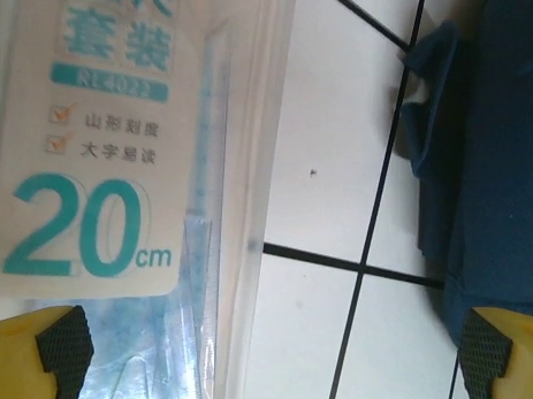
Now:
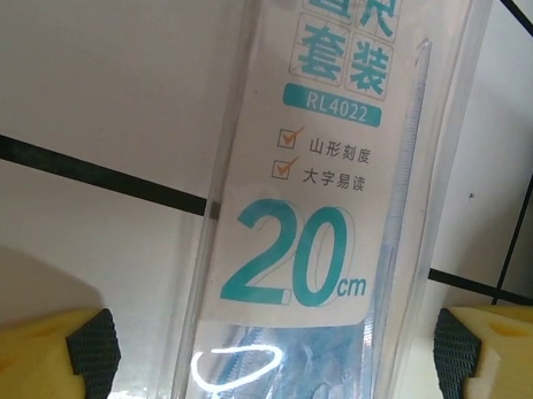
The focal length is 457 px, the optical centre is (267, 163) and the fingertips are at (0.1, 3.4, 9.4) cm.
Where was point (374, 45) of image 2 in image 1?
[152, 25]
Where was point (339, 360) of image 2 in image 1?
[154, 332]
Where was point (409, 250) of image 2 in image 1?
[234, 224]
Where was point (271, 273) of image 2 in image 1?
[54, 245]
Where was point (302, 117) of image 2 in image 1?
[74, 94]
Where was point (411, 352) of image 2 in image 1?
[255, 326]
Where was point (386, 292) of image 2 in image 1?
[210, 265]
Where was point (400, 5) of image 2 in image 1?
out of view
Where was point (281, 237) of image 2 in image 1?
[62, 210]
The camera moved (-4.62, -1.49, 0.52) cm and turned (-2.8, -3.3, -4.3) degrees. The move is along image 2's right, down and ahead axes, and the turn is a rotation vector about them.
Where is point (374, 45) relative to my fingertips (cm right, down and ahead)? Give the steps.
Same point in image 1: (152, 25)
Lens distortion: small
Corrected for the turn = (152, 25) rotated by (2.8, 3.3, 4.3) degrees = (189, -5)
Shift in x = 189 - 374 = -185 px
Pixels from centre = 189 - 267 = -78 px
Depth = (focal length × move right - pixels from centre × move ahead) / shift = (457 × (-4.62) - (-78) × 0.52) / (-185) = (-2111.34 - (-40.56)) / (-185) = -2070.78 / (-185) = 11.2 cm
Right of the camera = (x - centre x) × depth / focal length = (374 - 267) × 11.2 / 457 = 2.6 cm
Down from the camera = (y - centre y) × depth / focal length = (45 - 163) × 11.2 / 457 = -2.9 cm
Offset = (right, down, depth) - fingertips = (2.6, -2.9, 11.2) - (0.1, 3.4, 9.4) = (2.5, -6.3, 1.8) cm
Would the fingertips close on that exact spot? no
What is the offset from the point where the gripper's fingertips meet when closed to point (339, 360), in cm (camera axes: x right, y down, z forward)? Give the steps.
Same point in image 1: (154, 332)
Lens distortion: small
Corrected for the turn = (154, 332) rotated by (2.8, 3.3, 4.3) degrees = (172, 297)
Shift in x = 172 - 339 = -167 px
Pixels from centre = 172 - 267 = -95 px
Depth = (focal length × move right - pixels from centre × move ahead) / shift = (457 × (-4.62) - (-95) × 0.52) / (-167) = (-2111.34 - (-49.4)) / (-167) = -2061.94 / (-167) = 12.3 cm
Right of the camera = (x - centre x) × depth / focal length = (339 - 267) × 12.3 / 457 = 1.9 cm
Down from the camera = (y - centre y) × depth / focal length = (360 - 163) × 12.3 / 457 = 5.3 cm
Offset = (right, down, depth) - fingertips = (1.9, 5.3, 12.3) - (0.1, 3.4, 9.4) = (1.8, 1.9, 2.9) cm
Would the fingertips close on that exact spot? no
